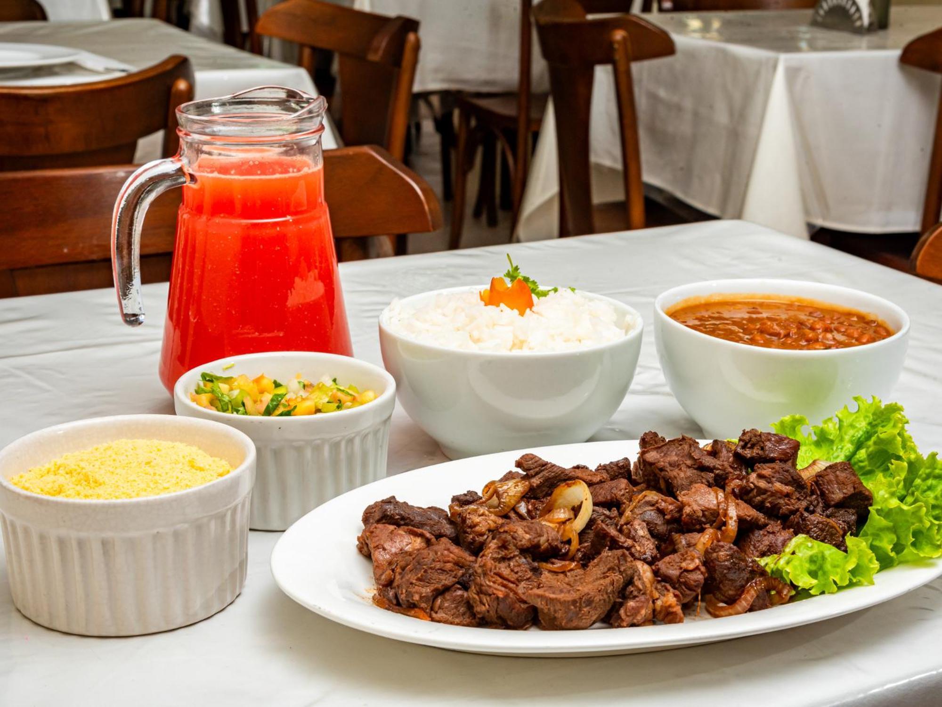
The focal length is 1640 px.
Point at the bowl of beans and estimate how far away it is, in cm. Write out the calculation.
Pixel: (774, 349)
Endpoints: (657, 352), (906, 345)
Apparent size = √((906 − 657)² + (352 − 345)²) = 249 px
Physical size ≈ 15.2 cm
Distance = focal length × physical size / apparent size = 1640 × 15.2 / 249 = 100.1 cm
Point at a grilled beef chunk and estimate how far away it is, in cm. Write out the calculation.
Pixel: (580, 591)
Endpoints: (537, 613), (634, 564)
Apparent size = √((634 − 537)² + (613 − 564)²) = 109 px
Physical size ≈ 5.1 cm
Distance = focal length × physical size / apparent size = 1640 × 5.1 / 109 = 76.7 cm
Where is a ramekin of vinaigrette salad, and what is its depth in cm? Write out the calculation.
Pixel: (297, 423)
Endpoints: (177, 380), (384, 455)
Apparent size = √((384 − 177)² + (455 − 380)²) = 220 px
Physical size ≈ 12.3 cm
Distance = focal length × physical size / apparent size = 1640 × 12.3 / 220 = 91.7 cm
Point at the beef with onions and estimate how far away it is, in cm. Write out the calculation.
Pixel: (613, 535)
Endpoints: (376, 569), (869, 497)
Apparent size = √((869 − 376)² + (569 − 497)²) = 498 px
Physical size ≈ 25.2 cm
Distance = focal length × physical size / apparent size = 1640 × 25.2 / 498 = 83.0 cm
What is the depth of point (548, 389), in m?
0.957
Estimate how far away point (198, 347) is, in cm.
101.8
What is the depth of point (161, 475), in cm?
81.4
